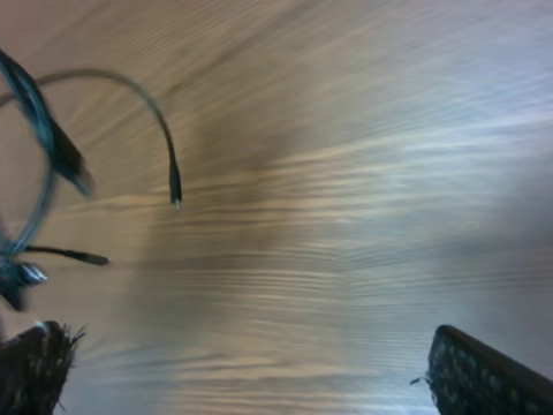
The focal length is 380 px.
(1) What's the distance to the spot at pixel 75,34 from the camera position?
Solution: approx. 0.420m
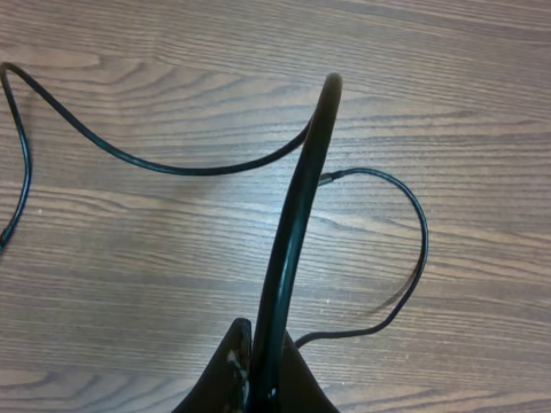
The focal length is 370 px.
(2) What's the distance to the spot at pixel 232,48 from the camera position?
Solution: approx. 0.353m
